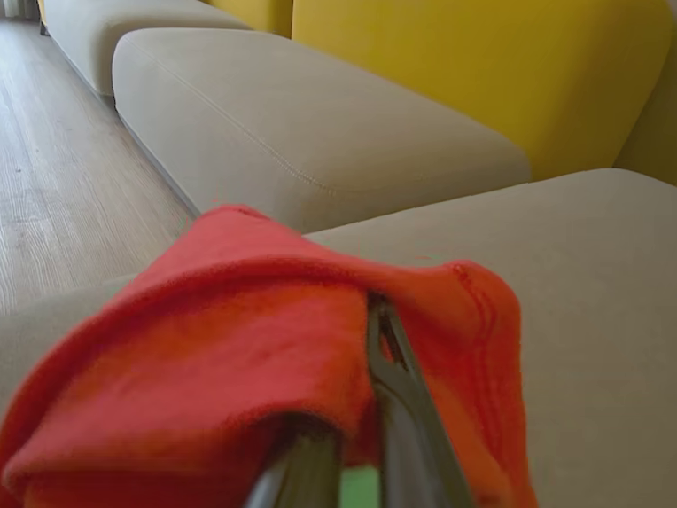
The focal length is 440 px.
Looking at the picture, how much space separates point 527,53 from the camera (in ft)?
2.709

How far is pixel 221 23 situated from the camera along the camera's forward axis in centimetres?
146.3

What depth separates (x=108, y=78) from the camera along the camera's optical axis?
4.594 ft

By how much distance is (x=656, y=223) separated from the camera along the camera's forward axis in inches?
22.35

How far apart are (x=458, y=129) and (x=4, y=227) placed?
0.998m

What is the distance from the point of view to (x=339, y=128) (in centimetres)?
71.8

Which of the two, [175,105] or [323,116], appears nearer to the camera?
[323,116]

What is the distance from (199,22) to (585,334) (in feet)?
4.936

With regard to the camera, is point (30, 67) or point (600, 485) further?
point (30, 67)

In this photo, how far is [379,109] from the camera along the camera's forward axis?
81.8 centimetres

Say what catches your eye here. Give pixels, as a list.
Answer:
- clothing [208,345]

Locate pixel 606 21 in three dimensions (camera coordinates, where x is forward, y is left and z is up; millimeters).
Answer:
(722, -470, 407)

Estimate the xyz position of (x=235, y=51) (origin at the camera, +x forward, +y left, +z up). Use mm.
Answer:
(1055, 251, 493)

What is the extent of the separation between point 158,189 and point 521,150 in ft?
2.991

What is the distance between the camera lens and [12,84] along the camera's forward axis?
169.4cm

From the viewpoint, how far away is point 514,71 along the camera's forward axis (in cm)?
85.6

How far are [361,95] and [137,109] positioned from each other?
2.083 ft

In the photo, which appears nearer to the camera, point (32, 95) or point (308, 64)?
point (308, 64)
